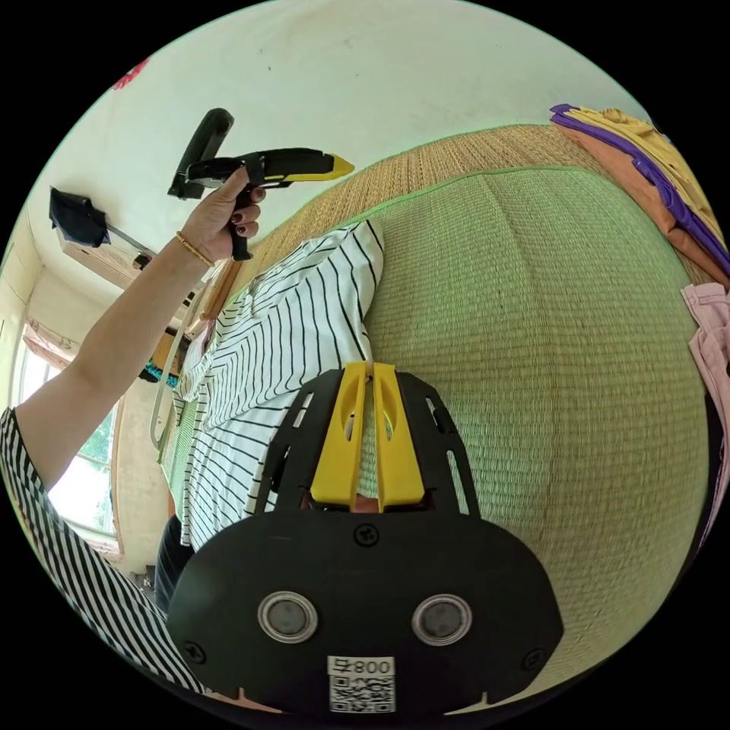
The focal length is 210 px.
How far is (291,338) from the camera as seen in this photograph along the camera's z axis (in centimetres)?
33.6

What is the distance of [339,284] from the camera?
0.990ft

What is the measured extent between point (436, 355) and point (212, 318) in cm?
96.0

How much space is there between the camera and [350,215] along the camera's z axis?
40.7cm

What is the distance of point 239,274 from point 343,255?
757 millimetres

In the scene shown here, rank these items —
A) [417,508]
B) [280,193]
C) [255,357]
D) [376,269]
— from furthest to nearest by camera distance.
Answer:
[280,193], [255,357], [376,269], [417,508]

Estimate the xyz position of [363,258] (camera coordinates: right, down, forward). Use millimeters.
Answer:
(-9, -165, 288)

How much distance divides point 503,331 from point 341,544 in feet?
0.636

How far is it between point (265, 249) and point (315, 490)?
897 millimetres

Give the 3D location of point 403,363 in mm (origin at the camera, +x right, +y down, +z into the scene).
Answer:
(35, -9, 217)

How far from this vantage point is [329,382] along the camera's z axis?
10.2 centimetres

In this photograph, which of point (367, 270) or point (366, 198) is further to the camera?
point (366, 198)

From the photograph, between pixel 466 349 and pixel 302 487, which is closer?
pixel 302 487

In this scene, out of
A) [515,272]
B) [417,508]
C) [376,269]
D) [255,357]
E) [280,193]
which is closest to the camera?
[417,508]

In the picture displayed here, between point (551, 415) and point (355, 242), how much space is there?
33.6 centimetres

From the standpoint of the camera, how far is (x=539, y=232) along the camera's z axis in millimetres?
165

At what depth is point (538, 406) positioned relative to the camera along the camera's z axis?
134mm

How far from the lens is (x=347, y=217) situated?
41.2cm

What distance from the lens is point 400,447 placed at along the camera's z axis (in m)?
0.075

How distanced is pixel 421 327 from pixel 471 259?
0.100 meters

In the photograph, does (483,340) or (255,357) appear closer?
(483,340)

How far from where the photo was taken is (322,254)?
378 mm

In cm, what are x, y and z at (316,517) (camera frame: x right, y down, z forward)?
(-1.4, 3.8, 4.8)
